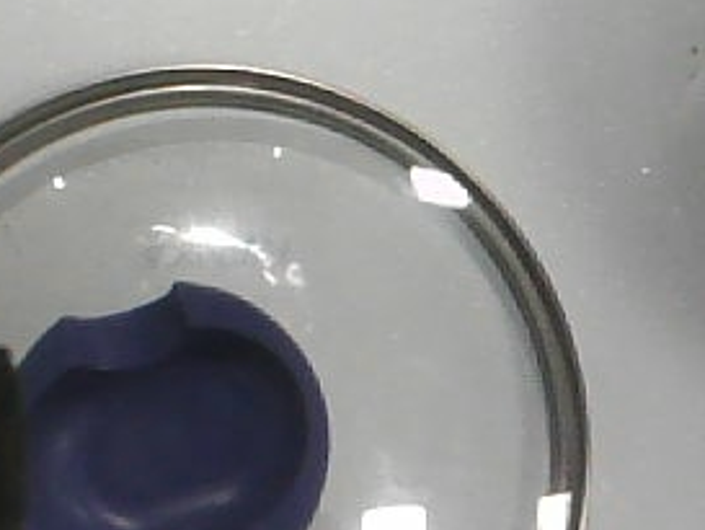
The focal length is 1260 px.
Input: Give me the range from the camera to pixel (267, 327). Measure in m. Just the number.
Output: 0.237
Input: Give me the range from the camera to pixel (68, 409). Measure in m. Just the number.
Output: 0.240
Input: Please estimate how far pixel (541, 448) lies from pixel (287, 453). Measure in m. Just the number.
Output: 0.078
Input: How far is pixel (541, 448) from me, looking through this camera, in m? Just the number.
Output: 0.292
Input: State how much farther from the camera pixel (641, 127) is than pixel (122, 427). Measure in m. Just the number.
Output: 0.062
